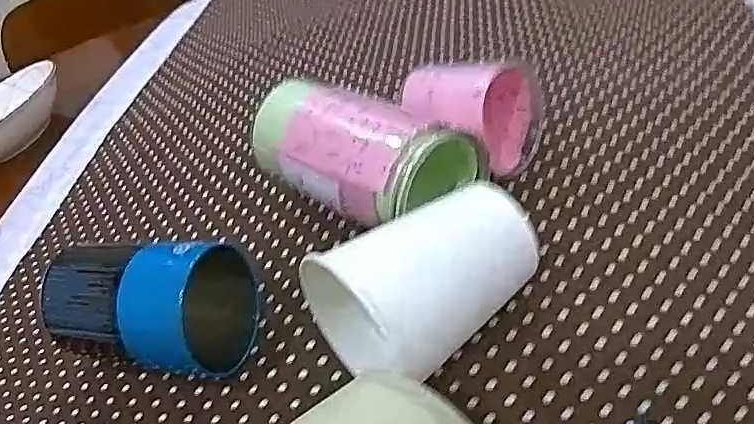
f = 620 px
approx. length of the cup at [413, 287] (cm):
10.7
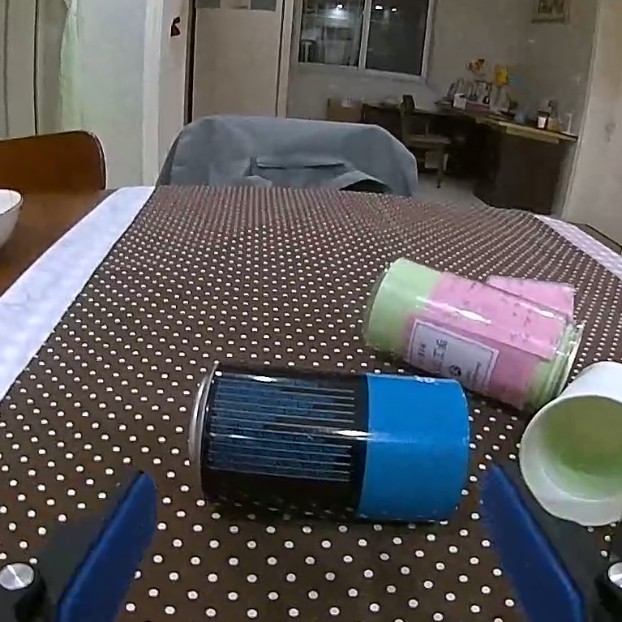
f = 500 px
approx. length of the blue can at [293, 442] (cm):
11.2
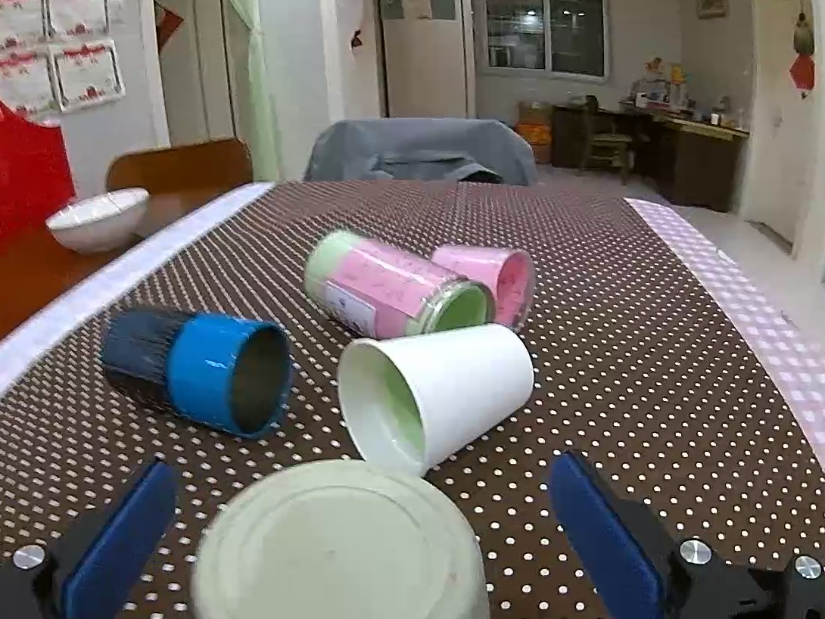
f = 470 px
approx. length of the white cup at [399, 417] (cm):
10.3
